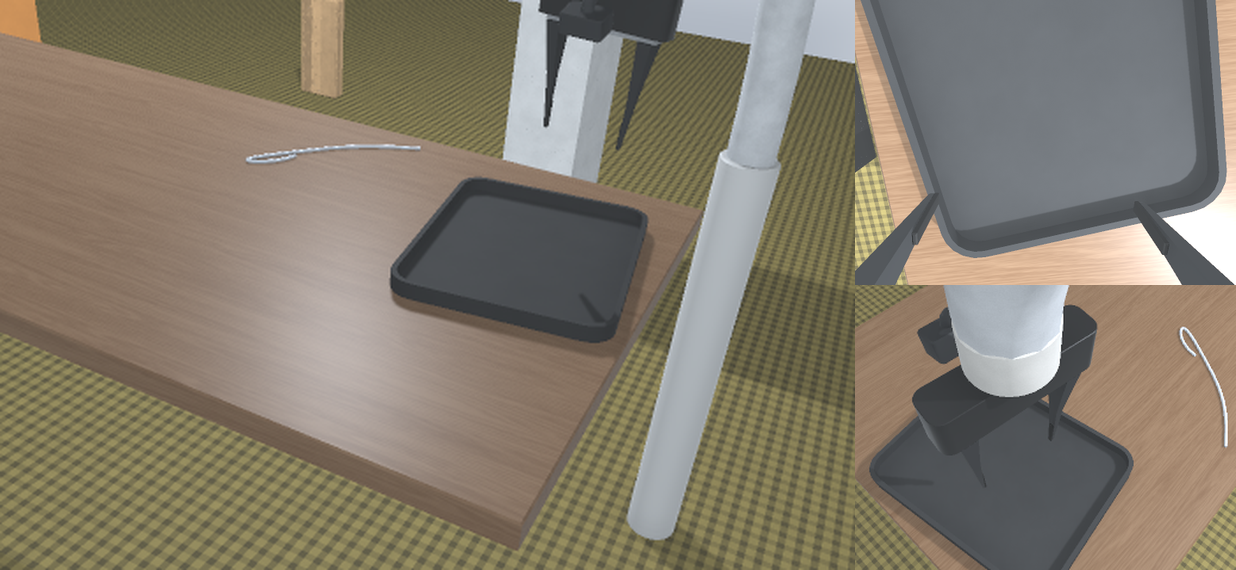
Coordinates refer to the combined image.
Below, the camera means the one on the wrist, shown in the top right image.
<question>Guess how far the point at (878, 152) is from the lens.</question>
<answer>26.7 cm</answer>
<question>how far away is the tray seen at (1055, 112) from the camera in this shot</question>
<answer>26.9 cm</answer>
<question>how far between the point at (1175, 178) and the tray seen at (1055, 112)</question>
<answer>12.6 cm</answer>
<question>Where along the depth axis is the point at (1134, 281), counting from the camera?</question>
<answer>32.6 cm</answer>
<question>How far are the point at (1134, 281) and the point at (1014, 197) from each other?</question>
<answer>15.2 cm</answer>
